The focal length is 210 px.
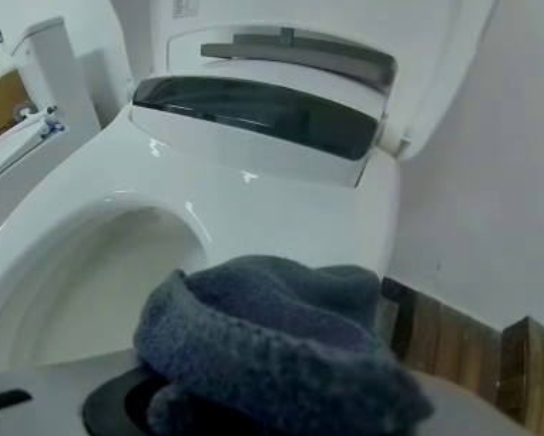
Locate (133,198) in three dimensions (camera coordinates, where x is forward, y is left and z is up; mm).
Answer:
(209, 154, 23)

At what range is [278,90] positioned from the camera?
17.3 cm

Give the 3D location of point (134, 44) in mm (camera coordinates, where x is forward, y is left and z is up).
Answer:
(235, 195, 268)

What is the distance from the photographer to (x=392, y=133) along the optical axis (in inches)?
6.70

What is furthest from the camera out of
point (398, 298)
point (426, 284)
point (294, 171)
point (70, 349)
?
point (398, 298)

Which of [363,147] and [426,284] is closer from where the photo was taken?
[363,147]

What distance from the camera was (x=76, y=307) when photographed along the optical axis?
0.23 m

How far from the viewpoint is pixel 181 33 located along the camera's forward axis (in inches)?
9.16

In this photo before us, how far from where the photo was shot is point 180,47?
0.26 m

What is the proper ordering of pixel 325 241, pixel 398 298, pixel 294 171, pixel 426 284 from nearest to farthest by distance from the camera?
pixel 325 241 < pixel 294 171 < pixel 426 284 < pixel 398 298

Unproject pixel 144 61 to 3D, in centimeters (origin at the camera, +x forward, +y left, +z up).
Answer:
(25.9, 18.8, 24.9)

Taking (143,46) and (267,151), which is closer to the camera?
(267,151)

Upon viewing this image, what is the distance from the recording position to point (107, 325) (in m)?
0.26

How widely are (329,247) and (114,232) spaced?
322 mm

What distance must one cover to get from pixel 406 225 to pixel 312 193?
1.305 feet

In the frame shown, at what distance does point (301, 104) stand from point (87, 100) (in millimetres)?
726

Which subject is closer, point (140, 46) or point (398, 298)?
point (140, 46)

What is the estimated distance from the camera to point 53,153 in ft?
1.45

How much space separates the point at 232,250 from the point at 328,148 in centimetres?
11.0

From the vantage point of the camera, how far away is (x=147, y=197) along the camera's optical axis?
209mm

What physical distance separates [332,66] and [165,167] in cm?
22.8

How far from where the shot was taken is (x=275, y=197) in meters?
0.18

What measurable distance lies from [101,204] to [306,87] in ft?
0.82
